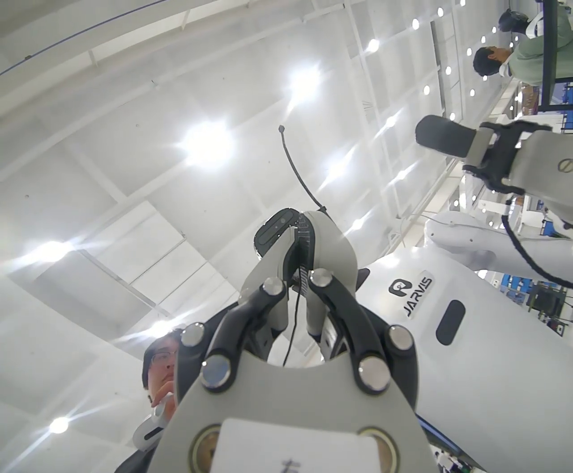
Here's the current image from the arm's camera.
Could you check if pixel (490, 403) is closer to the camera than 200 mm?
No

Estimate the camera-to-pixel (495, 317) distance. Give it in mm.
291 mm

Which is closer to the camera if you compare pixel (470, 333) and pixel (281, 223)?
Pixel (470, 333)

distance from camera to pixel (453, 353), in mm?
270 mm

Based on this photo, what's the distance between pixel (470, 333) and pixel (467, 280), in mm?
81 mm

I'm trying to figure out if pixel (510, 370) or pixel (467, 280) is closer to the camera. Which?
Pixel (510, 370)

